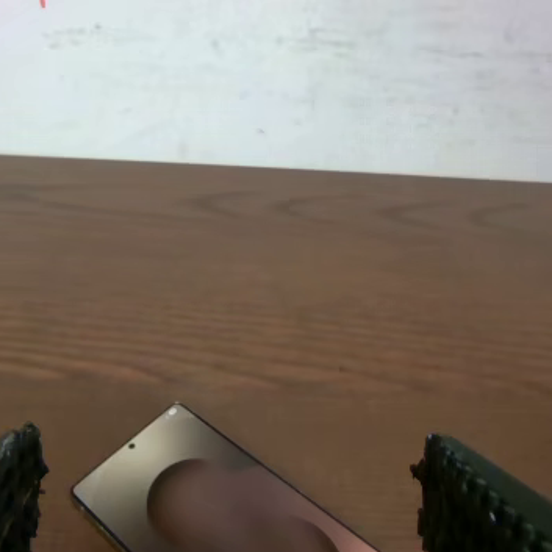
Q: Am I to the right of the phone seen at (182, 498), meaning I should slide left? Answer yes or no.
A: Yes.
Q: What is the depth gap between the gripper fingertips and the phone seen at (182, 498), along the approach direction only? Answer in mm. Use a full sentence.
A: For the fingertips to be even with the phone seen at (182, 498), the arm must advance 106 millimetres.
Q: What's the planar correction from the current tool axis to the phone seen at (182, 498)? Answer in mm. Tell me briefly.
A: Shift 29 millimetres to the left and 132 millimetres down.
